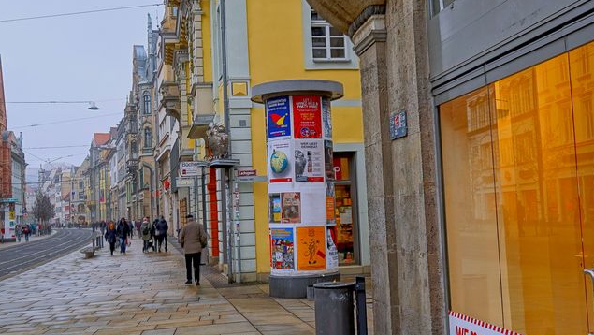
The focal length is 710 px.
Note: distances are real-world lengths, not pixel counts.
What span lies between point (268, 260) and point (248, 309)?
484cm

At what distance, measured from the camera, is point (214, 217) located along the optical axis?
2304 cm

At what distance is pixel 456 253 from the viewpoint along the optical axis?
5.64 meters

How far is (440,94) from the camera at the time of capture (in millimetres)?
5670

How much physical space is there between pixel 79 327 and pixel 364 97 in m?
7.05

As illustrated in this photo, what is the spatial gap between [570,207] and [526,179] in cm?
49

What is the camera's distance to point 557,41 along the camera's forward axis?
411 centimetres

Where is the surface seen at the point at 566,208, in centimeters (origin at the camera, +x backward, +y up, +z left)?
(-443, -26, -169)

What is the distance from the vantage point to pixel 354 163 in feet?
59.6

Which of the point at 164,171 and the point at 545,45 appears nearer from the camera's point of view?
the point at 545,45

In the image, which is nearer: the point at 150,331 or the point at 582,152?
the point at 582,152

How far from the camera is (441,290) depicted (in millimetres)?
5687

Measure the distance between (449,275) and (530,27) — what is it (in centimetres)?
218

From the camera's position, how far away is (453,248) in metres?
5.66

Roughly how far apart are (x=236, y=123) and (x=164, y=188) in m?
36.5

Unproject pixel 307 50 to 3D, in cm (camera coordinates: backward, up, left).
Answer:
(-1820, 301, -27)

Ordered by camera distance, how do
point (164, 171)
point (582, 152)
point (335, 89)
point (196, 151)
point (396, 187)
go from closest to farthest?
point (582, 152)
point (396, 187)
point (335, 89)
point (196, 151)
point (164, 171)

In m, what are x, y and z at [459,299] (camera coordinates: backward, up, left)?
(-5.59, -1.05, -1.29)

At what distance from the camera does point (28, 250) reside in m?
46.4

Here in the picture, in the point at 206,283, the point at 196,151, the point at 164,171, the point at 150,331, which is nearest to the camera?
the point at 150,331

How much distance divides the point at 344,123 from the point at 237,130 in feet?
9.02

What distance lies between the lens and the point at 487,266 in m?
5.32
